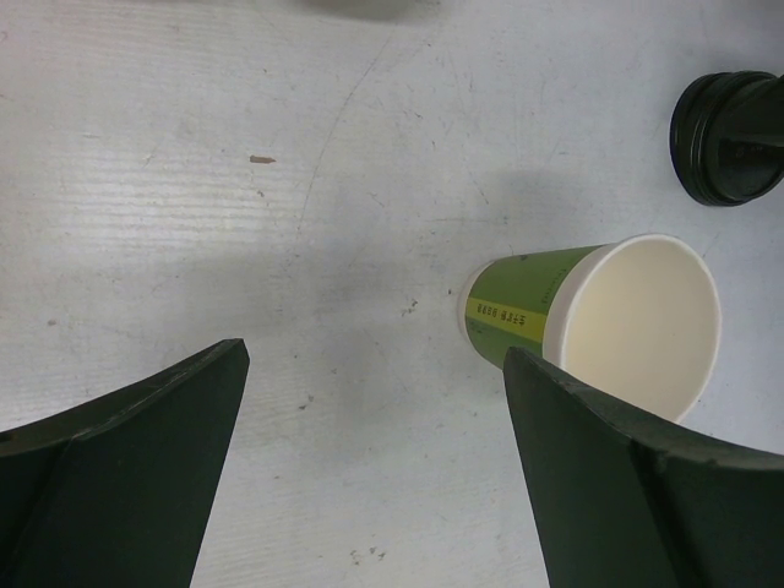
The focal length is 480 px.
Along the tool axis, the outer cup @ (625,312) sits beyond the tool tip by 0.06 meters.
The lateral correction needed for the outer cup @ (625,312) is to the right.
